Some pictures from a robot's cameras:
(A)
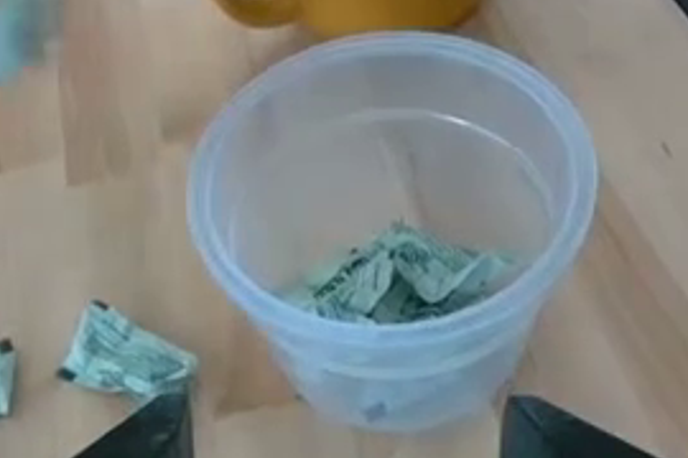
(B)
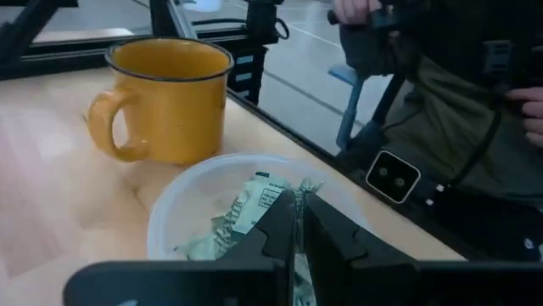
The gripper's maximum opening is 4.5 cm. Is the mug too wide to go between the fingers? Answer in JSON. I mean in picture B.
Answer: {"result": true}
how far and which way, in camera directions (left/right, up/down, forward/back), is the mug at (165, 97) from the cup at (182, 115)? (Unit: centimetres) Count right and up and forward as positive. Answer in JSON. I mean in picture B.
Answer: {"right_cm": -0.9, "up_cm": 1.2, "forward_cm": -1.6}
